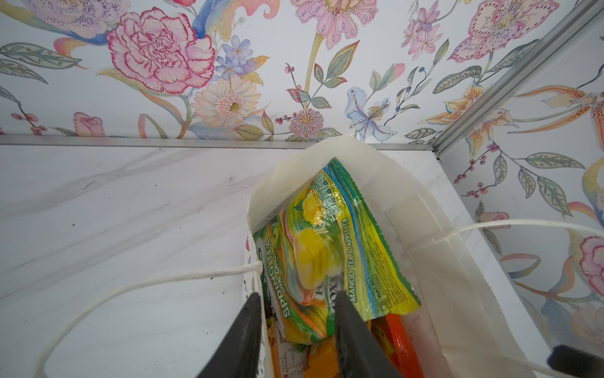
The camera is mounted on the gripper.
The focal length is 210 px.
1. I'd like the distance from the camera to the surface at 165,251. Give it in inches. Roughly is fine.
Approximately 14 inches.
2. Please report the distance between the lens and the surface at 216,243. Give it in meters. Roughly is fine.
Approximately 0.37 meters.
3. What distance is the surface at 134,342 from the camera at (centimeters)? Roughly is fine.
Approximately 28 centimeters.
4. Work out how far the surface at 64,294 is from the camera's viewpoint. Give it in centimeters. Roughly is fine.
Approximately 29 centimeters.
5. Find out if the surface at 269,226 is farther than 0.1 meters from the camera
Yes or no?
Yes.
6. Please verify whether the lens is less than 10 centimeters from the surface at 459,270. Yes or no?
No.
